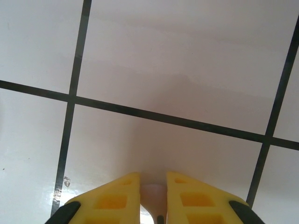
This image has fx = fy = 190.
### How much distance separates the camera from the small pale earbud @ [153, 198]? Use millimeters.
approximately 93 millimeters

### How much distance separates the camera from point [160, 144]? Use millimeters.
approximately 93 millimeters

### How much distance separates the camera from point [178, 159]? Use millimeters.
approximately 94 millimeters

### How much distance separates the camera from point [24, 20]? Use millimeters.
approximately 90 millimeters

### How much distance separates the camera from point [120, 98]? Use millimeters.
approximately 92 millimeters

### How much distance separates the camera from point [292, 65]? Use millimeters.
approximately 86 millimeters

